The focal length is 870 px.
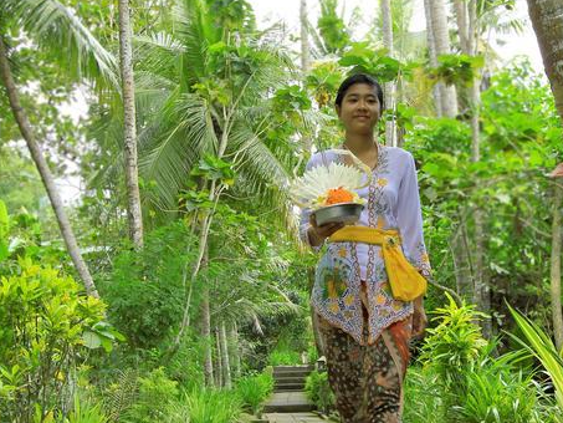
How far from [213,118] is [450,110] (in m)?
5.55

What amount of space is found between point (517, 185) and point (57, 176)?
1728cm

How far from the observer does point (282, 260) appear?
2174cm

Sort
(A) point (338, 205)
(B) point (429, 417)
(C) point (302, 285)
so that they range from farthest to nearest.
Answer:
1. (C) point (302, 285)
2. (B) point (429, 417)
3. (A) point (338, 205)

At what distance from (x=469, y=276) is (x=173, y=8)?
10.0 meters

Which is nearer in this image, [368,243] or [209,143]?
[368,243]

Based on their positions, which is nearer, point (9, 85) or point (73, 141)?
point (9, 85)

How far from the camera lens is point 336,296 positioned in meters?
3.91

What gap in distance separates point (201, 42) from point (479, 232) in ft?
29.4

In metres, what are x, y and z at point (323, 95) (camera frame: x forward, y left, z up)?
(12.15, -0.59, 1.61)

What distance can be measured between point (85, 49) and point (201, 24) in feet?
7.76

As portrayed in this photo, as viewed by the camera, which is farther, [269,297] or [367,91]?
[269,297]

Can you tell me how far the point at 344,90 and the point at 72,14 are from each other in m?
12.9

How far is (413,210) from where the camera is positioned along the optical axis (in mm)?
4016

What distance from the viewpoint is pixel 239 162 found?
58.4 ft

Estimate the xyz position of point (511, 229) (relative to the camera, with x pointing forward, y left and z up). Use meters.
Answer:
(10.52, -2.81, -0.22)

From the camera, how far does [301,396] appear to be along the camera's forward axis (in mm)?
26148

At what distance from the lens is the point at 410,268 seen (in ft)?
12.8

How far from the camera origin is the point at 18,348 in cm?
476

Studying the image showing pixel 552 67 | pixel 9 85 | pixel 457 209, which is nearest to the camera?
pixel 552 67

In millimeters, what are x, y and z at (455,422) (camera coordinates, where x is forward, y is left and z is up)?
(7496, -1517, -1836)

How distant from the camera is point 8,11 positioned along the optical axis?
1643cm

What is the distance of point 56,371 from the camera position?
498cm
